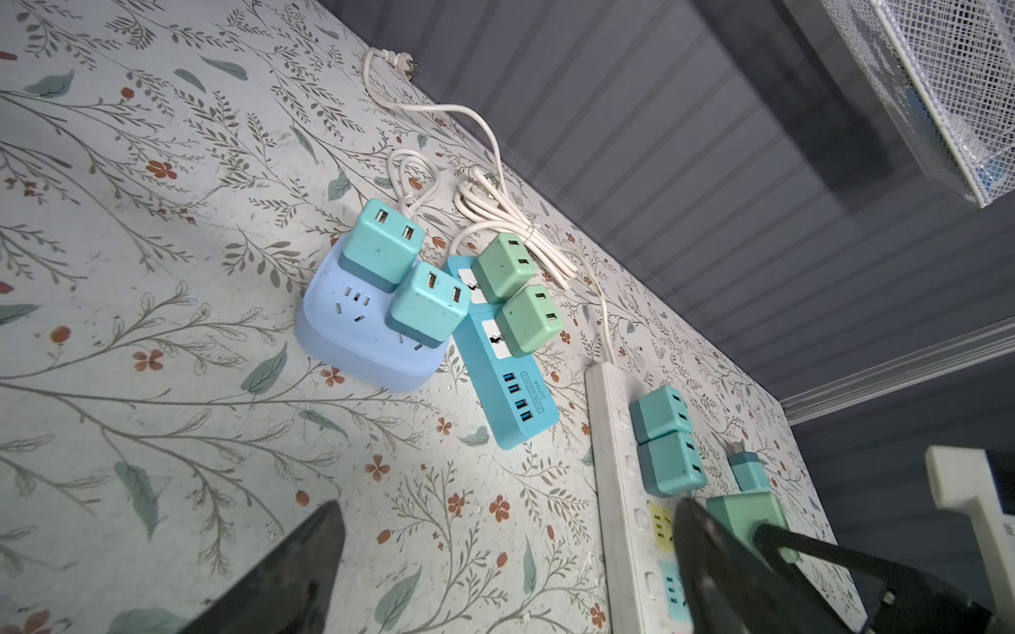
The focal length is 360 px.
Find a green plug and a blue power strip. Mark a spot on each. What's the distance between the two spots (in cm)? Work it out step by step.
Green plug: pixel (530, 320), depth ≈ 27.9 cm
Blue power strip: pixel (509, 384), depth ≈ 28.1 cm
Offset across the image ≈ 5.0 cm
Depth offset = 28.1 − 27.9 = 0.2 cm
Total distance = √(offset across the image² + depth offset²) = √(5.0² + 0.2²) = 5.0 cm
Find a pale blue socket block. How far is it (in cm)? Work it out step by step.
Position in the image: (661, 417)
Edge pixels: (632, 420), (686, 407)
Size in pixels = √((686 − 632)² + (420 − 407)²) = 56 px
Physical size ≈ 5.0 cm
Distance from the camera = focal length × physical size / size in pixels = 360 × 5.0 / 56 = 32.1 cm
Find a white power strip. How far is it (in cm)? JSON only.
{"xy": [643, 577], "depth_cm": 26.7}
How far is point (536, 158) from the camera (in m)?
0.572
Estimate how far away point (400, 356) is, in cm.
23.5
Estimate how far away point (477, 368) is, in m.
0.293
